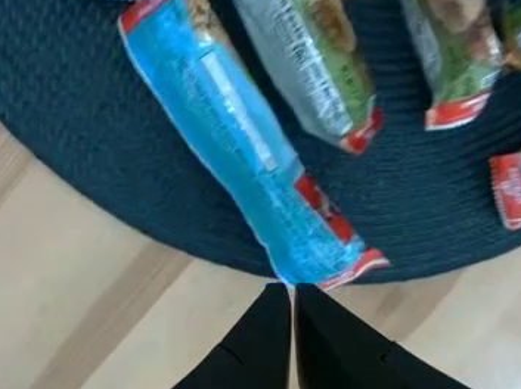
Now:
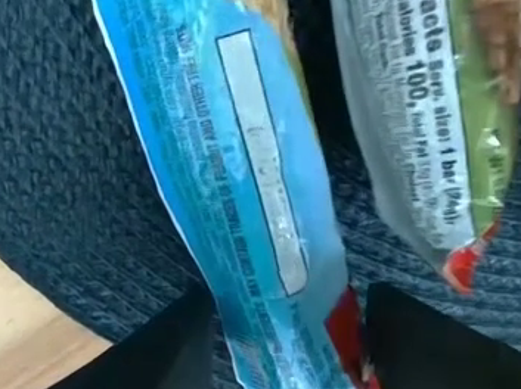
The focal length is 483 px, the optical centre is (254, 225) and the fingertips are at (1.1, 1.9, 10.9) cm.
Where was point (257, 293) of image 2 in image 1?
[254, 175]
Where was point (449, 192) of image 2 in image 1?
[332, 103]
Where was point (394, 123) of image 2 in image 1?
[296, 78]
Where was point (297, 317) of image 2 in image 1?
[277, 182]
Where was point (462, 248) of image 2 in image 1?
[350, 130]
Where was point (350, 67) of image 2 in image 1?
[268, 57]
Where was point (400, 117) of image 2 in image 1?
[297, 74]
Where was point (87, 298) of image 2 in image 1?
[165, 228]
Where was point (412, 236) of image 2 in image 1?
[324, 134]
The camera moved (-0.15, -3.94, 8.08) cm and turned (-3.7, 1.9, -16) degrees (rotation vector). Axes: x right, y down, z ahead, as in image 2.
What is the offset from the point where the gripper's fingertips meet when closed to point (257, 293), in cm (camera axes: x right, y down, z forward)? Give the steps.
Match in image 1: (254, 175)
Lens distortion: small
Corrected for the turn = (254, 175) rotated by (3.7, -1.9, 16) degrees = (256, 143)
Parallax in y = 143 - 293 = -150 px
Pixels from centre = 143 - 225 = -82 px
Depth = (focal length · move down - pixels from centre · move ahead) / parallax = (483 · (-3.94) - (-82) · 8.08) / (-150) = (-1903.02 - (-662.56)) / (-150) = -1240.46 / (-150) = 8.3 cm
Right of the camera = (x - centre x) · depth / focal length = (257 - 254) · 8.3 / 483 = 0.1 cm
Down from the camera = (y - centre y) · depth / focal length = (293 - 225) · 8.3 / 483 = 1.2 cm
Offset = (right, down, depth) - fingertips = (0.1, 1.2, 8.3) - (1.1, 1.9, 10.9) = (-1.0, -0.7, -2.6) cm
Between the fingers? maybe
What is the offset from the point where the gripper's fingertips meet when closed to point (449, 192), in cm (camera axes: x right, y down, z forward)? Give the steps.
Match in image 1: (332, 103)
Lens distortion: small
Corrected for the turn = (332, 103) rotated by (3.7, -1.9, 16) degrees = (352, 95)
Parallax in x = 352 - 449 = -97 px
Pixels from centre = 352 - 254 = 98 px
Depth = (focal length · move right - pixels from centre · move ahead) / parallax = (483 · (-0.15) - 98 · 8.08) / (-97) = (-72.45 - 791.84) / (-97) = -864.29 / (-97) = 8.9 cm
Right of the camera = (x - centre x) · depth / focal length = (449 - 254) · 8.9 / 483 = 3.6 cm
Down from the camera = (y - centre y) · depth / focal length = (192 - 225) · 8.9 / 483 = -0.6 cm
Offset = (right, down, depth) - fingertips = (3.6, -0.6, 8.9) - (1.1, 1.9, 10.9) = (2.5, -2.5, -2.0) cm
Between the fingers? no
